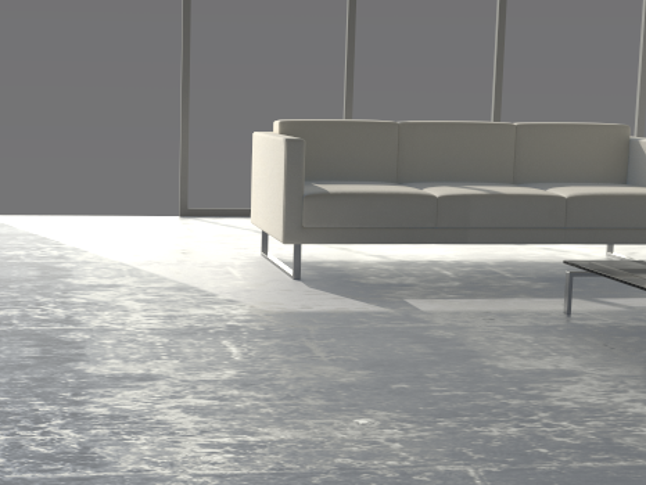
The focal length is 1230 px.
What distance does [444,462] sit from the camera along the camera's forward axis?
2.69m

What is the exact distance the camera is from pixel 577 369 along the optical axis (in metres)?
3.67

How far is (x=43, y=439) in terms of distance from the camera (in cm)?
270

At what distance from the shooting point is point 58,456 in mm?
2587

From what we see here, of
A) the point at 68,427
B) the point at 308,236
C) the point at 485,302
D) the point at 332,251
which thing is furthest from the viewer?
the point at 332,251

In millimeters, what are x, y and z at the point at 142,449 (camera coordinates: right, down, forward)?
(-396, 456, 2669)

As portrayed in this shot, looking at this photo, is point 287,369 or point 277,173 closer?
point 287,369

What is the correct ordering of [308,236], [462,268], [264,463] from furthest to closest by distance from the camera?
1. [462,268]
2. [308,236]
3. [264,463]

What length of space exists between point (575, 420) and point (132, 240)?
3664mm

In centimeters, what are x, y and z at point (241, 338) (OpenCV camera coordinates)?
(-26, 31, 392)

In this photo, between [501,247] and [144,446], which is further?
[501,247]

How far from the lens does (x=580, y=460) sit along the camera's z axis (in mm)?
2747

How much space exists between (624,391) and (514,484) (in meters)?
0.96

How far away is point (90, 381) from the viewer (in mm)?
3264

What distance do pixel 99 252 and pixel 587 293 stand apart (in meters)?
2.25

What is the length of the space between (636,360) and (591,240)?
1.68 meters

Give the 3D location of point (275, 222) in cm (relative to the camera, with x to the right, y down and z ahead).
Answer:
(-21, -9, 530)

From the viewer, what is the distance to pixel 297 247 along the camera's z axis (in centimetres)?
518

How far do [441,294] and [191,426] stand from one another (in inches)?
87.0

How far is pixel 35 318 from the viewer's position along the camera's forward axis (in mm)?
4135

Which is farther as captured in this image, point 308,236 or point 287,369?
point 308,236

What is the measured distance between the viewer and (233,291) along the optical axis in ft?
15.8

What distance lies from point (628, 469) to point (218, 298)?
2.23 metres
